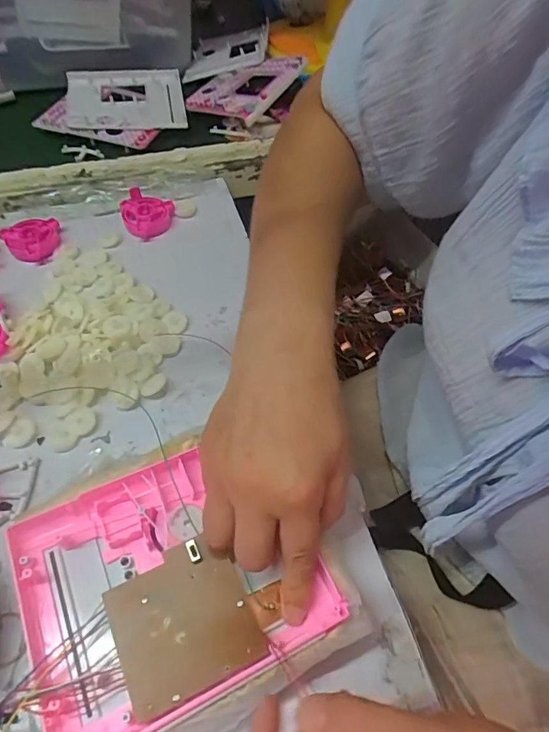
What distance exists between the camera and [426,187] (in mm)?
306

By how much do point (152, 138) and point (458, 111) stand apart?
42.5cm

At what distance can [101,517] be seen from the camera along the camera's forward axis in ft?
0.985

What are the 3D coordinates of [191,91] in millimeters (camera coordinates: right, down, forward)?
(-112, -371, 647)

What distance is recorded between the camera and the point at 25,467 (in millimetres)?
351

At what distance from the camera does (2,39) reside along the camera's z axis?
1.969 ft

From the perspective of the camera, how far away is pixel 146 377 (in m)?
0.396

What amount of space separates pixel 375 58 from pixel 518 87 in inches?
3.84

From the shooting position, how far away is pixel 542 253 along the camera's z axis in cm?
23.7

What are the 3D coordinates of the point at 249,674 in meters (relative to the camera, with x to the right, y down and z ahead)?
(-0.013, 0.163, 0.254)

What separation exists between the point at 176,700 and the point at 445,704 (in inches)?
7.59

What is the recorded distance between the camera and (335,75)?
0.327 m

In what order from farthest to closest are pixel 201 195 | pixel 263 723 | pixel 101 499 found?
pixel 201 195 > pixel 101 499 > pixel 263 723

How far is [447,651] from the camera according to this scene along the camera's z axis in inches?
13.31

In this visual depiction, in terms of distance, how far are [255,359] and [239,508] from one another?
0.080 metres

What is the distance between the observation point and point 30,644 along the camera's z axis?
261mm

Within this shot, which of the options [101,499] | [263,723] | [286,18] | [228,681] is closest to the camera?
[263,723]

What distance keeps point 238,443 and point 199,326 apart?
0.674 ft

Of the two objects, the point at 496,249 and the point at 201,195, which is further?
the point at 201,195

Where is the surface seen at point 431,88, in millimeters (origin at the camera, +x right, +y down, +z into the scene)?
(91, -161, 278)

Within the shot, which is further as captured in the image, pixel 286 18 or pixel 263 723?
pixel 286 18

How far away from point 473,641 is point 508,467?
163mm

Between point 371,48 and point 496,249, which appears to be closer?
point 496,249
